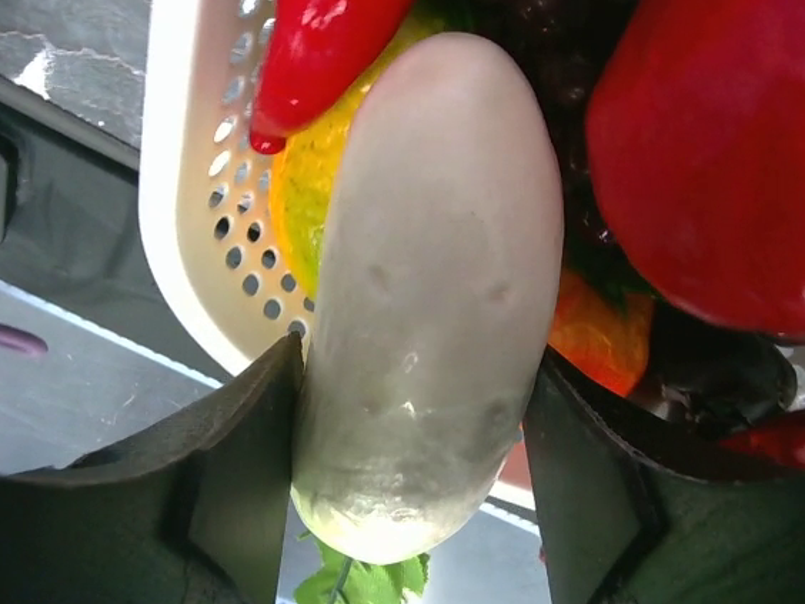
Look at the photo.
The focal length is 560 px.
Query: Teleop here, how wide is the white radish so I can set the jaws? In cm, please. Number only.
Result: 4.8
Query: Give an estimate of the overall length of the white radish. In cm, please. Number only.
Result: 11.4
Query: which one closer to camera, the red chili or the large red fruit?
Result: large red fruit
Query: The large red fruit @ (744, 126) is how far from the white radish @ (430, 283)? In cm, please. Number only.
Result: 5.4
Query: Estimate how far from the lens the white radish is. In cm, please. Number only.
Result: 10.1
